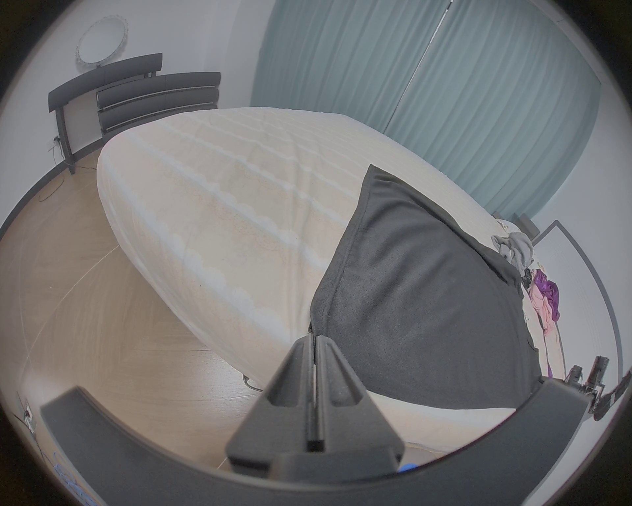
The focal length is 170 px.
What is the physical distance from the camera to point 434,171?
0.839 meters

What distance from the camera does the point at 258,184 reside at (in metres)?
0.208

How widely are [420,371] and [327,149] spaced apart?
1.449ft

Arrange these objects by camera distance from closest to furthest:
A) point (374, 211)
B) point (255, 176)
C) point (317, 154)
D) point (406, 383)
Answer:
point (406, 383), point (255, 176), point (374, 211), point (317, 154)

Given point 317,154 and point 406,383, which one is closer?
point 406,383

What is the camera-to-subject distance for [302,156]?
0.300 metres

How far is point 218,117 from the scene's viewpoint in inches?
13.12

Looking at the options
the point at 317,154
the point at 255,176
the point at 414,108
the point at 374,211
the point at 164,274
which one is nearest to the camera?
the point at 164,274

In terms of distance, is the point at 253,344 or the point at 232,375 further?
the point at 232,375

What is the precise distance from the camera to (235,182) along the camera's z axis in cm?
19.7

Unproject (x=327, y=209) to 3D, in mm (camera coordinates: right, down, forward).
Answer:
(17, -59, 222)

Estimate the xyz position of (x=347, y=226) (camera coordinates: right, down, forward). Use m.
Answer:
(0.040, -0.035, 0.213)

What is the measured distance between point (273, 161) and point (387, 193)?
0.217 metres

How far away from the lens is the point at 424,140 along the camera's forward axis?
115.0 centimetres

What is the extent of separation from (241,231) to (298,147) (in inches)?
10.38

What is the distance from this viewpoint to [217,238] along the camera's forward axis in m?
0.147

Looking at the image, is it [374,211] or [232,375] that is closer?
[374,211]

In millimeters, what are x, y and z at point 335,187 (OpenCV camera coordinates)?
(32, -105, 263)

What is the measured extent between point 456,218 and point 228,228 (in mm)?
576

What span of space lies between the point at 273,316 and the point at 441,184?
895 millimetres

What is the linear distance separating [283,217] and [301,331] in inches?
4.69

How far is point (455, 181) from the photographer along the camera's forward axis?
1.212 m

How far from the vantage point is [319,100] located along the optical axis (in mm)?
1332
